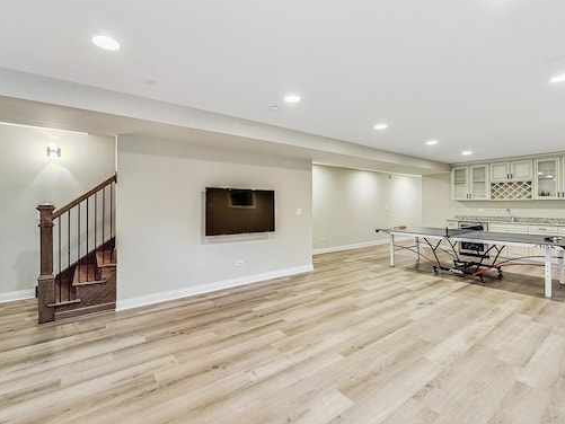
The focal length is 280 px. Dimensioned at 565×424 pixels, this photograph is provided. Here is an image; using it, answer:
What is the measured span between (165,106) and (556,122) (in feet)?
17.0

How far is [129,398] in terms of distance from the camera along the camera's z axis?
75.3 inches

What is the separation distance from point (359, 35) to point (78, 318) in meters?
4.08

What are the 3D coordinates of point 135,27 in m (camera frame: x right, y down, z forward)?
(-0.96, -1.19, 1.78)

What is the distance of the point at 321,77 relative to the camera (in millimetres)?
2559

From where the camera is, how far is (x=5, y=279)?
3.81 meters

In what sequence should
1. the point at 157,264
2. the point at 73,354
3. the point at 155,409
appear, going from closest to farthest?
the point at 155,409
the point at 73,354
the point at 157,264

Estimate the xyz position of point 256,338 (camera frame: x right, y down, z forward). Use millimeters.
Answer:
(-272, 1288, 2810)

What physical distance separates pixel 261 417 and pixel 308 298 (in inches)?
91.4

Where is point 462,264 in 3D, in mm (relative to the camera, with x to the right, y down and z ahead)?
(3584, 1054, 5785)

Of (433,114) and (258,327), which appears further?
(433,114)

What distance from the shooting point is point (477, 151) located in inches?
244

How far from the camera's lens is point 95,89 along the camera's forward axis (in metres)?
2.65

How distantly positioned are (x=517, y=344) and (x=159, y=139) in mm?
4667

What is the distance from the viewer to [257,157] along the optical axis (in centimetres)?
490

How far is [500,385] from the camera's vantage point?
2.16m

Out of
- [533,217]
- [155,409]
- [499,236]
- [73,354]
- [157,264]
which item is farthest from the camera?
[533,217]

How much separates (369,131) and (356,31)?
2688mm

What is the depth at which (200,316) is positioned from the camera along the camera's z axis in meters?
3.36

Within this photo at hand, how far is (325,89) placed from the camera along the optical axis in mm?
2829

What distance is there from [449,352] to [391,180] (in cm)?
827

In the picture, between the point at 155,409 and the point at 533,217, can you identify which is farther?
the point at 533,217

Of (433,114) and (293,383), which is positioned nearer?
(293,383)
